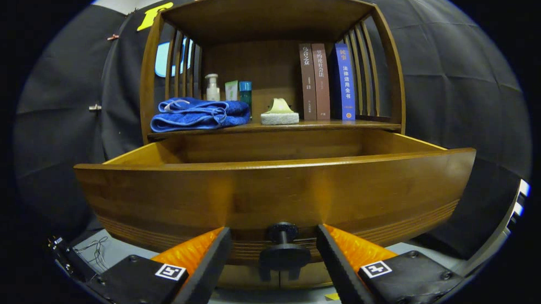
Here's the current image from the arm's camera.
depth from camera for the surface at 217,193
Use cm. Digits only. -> 12.7
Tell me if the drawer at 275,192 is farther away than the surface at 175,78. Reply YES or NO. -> NO.
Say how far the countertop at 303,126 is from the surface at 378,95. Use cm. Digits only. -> 25.8
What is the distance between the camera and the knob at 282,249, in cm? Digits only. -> 10.8
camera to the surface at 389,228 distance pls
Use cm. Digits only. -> 14.2
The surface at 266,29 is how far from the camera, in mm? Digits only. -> 473
